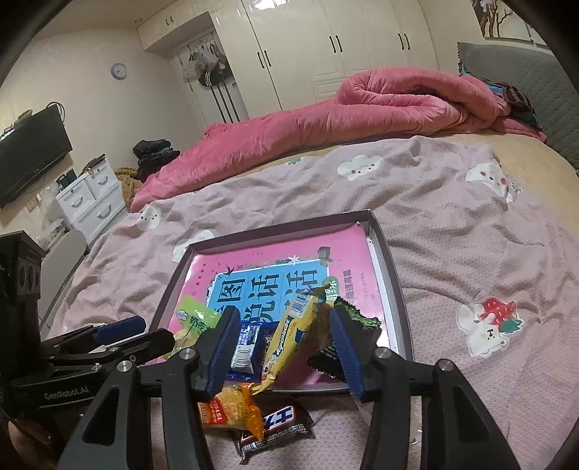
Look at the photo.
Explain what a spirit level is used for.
A spirit level is used to check whether a surface is perfectly horizontal or vertical.

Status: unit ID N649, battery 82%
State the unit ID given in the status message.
N649

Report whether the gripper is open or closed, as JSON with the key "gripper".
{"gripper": "open"}

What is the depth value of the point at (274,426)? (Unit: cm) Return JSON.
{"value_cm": 14.8}

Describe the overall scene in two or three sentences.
A robot gripper with black fingers reaches over a bed in a bedroom, where a shallow box with a pink and blue inside holds several colourful packets. More packets lie on the light patterned bedding in front of the box. A rolled pink comforter, white cabinets and a wall-mounted screen are in the background.

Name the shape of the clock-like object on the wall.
Round

